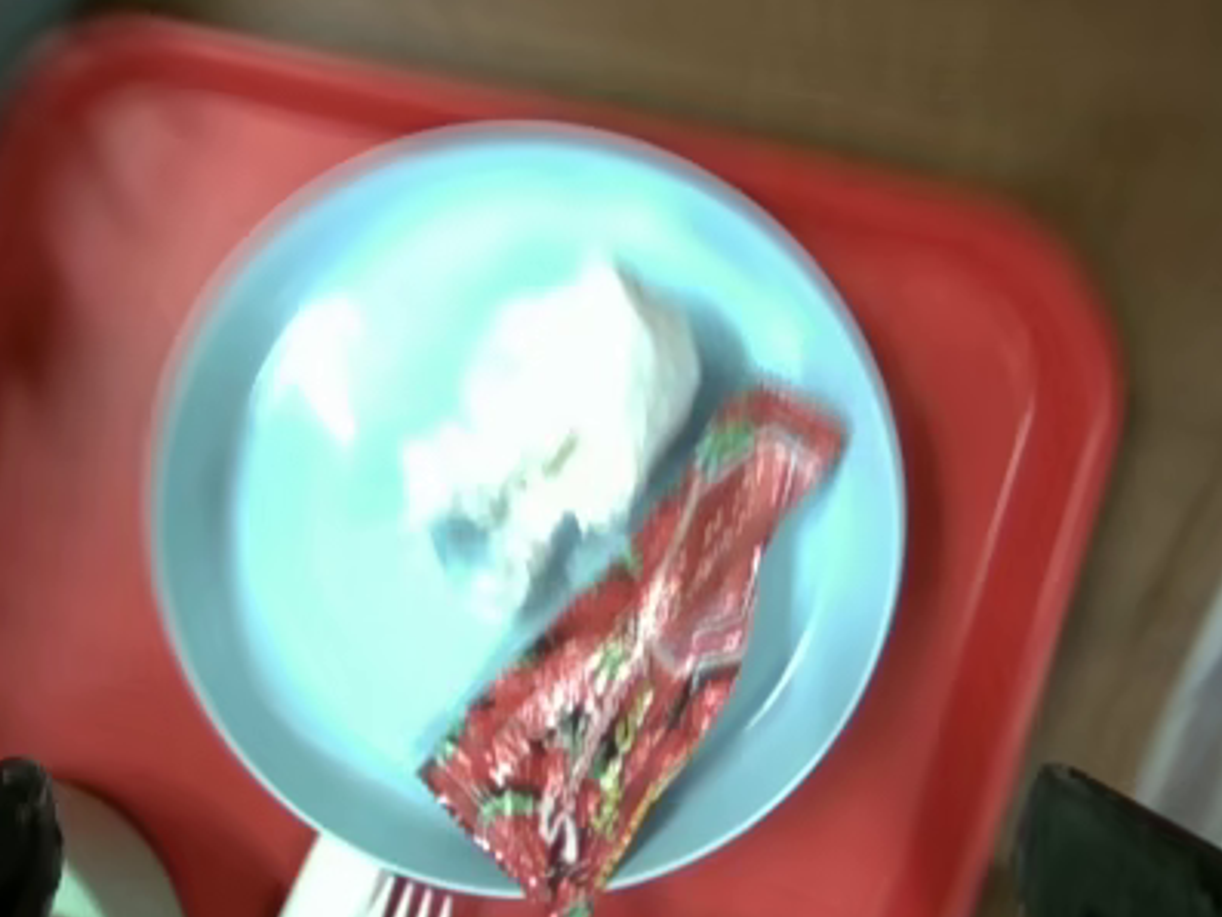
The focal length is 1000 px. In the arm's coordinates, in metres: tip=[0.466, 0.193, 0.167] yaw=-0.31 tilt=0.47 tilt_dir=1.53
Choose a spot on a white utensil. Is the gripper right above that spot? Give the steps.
White utensil: at (330, 896)
Going straight down, the gripper lands at: (620, 605)
Error right in the picture ≈ -0.077 m
Error up in the picture ≈ -0.080 m
Picture right, in the arm's axes = (cos(yaw), sin(yaw)) = (cos(-0.31), sin(-0.31)) = (0.952, -0.305)
Picture up, in the arm's axes = (-sin(yaw), cos(yaw)) = (0.305, 0.952)
Move = error right × picture right + error up × picture up = -0.077 × (0.952, -0.305) + (-0.080) × (0.305, 0.952) = (-0.098, -0.053) m
New position = tip + move = (0.466, 0.193) + (-0.098, -0.053) = (0.368, 0.140) m
Length of the move = √((-0.098)² + (-0.053)²) = 0.111 m
Lined up (within 0.02 m)? 0.111 ≥ 0.02, so no
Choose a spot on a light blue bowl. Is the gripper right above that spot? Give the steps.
Light blue bowl: at (337, 650)
Going straight down, the gripper lands at: (620, 605)
Error right in the picture ≈ -0.077 m
Error up in the picture ≈ -0.016 m
Picture right, in the arm's axes = (cos(yaw), sin(yaw)) = (cos(-0.31), sin(-0.31)) = (0.952, -0.305)
Picture up, in the arm's axes = (-sin(yaw), cos(yaw)) = (0.305, 0.952)
Move = error right × picture right + error up × picture up = -0.077 × (0.952, -0.305) + (-0.016) × (0.305, 0.952) = (-0.078, 0.008) m
New position = tip + move = (0.466, 0.193) + (-0.078, 0.008) = (0.388, 0.201) m
Length of the move = √((-0.078)² + 0.008²) = 0.078 m
Lined up (within 0.02 m)? 0.078 ≥ 0.02, so no
